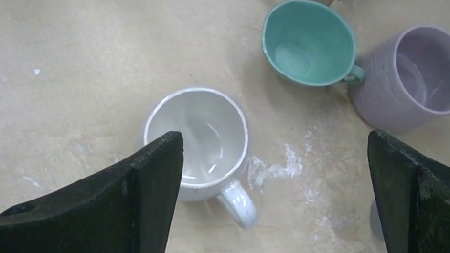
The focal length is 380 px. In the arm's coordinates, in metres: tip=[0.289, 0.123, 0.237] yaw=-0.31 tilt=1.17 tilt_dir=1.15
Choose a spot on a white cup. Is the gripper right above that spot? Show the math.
White cup: at (199, 142)
Spot straight below the gripper: (219, 170)
Offset right in the picture ≈ -0.019 m
Offset up in the picture ≈ 0.027 m
Picture right, in the arm's axes = (cos(yaw), sin(yaw)) = (cos(-0.31), sin(-0.31)) = (0.952, -0.305)
Picture up, in the arm's axes = (-sin(yaw), cos(yaw)) = (0.305, 0.952)
Move = offset right · picture right + offset up · picture up = -0.019 · (0.952, -0.305) + 0.027 · (0.305, 0.952) = (-0.010, 0.031) m
New position = tip + move = (0.289, 0.123) + (-0.010, 0.031) = (0.279, 0.154) m
Length of the move = √((-0.010)² + 0.031²) = 0.033 m
Lined up (within 0.02 m)? 0.033 ≥ 0.02, so no
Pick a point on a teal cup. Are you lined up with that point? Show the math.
Teal cup: at (308, 42)
Spot straight below the gripper: (219, 170)
Offset right in the picture ≈ 0.089 m
Offset up in the picture ≈ 0.138 m
Picture right, in the arm's axes = (cos(yaw), sin(yaw)) = (cos(-0.31), sin(-0.31)) = (0.952, -0.305)
Picture up, in the arm's axes = (-sin(yaw), cos(yaw)) = (0.305, 0.952)
Move = offset right · picture right + offset up · picture up = 0.089 · (0.952, -0.305) + 0.138 · (0.305, 0.952) = (0.127, 0.104) m
New position = tip + move = (0.289, 0.123) + (0.127, 0.104) = (0.416, 0.227) m
Length of the move = √(0.127² + 0.104²) = 0.164 m
Lined up (within 0.02 m)? 0.164 ≥ 0.02, so no
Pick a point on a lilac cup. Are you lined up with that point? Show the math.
Lilac cup: at (414, 75)
Spot straight below the gripper: (219, 170)
Offset right in the picture ≈ 0.224 m
Offset up in the picture ≈ 0.115 m
Picture right, in the arm's axes = (cos(yaw), sin(yaw)) = (cos(-0.31), sin(-0.31)) = (0.952, -0.305)
Picture up, in the arm's axes = (-sin(yaw), cos(yaw)) = (0.305, 0.952)
Move = offset right · picture right + offset up · picture up = 0.224 · (0.952, -0.305) + 0.115 · (0.305, 0.952) = (0.248, 0.041) m
New position = tip + move = (0.289, 0.123) + (0.248, 0.041) = (0.537, 0.164) m
Length of the move = √(0.248² + 0.041²) = 0.251 m
Lined up (within 0.02 m)? 0.251 ≥ 0.02, so no
